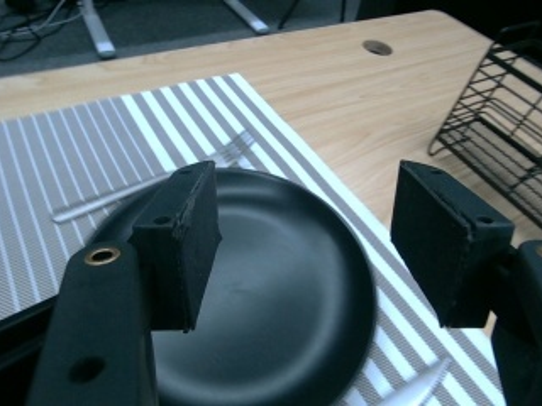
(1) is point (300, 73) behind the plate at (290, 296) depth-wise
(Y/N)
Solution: Y
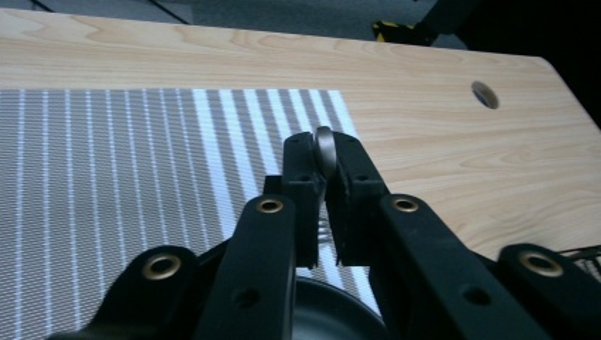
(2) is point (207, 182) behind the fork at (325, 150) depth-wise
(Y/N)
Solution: Y
